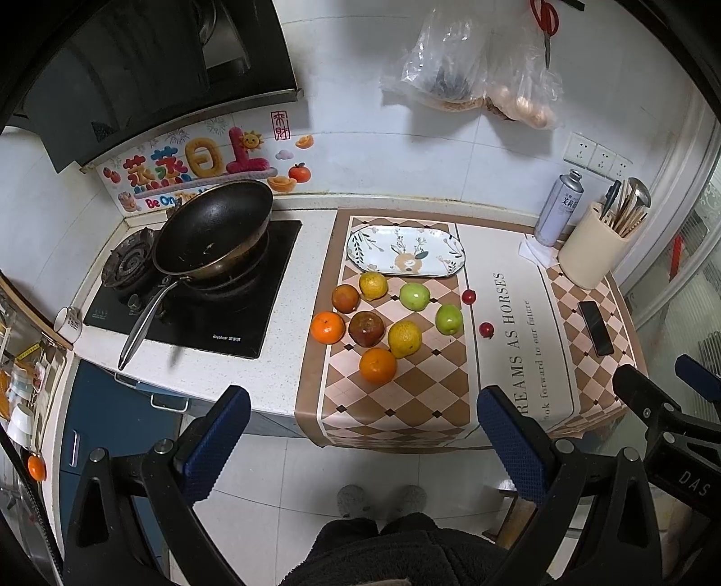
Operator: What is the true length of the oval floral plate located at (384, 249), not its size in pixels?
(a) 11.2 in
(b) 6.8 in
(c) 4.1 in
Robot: (a)
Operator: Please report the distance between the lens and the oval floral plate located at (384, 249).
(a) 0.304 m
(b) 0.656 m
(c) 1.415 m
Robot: (b)
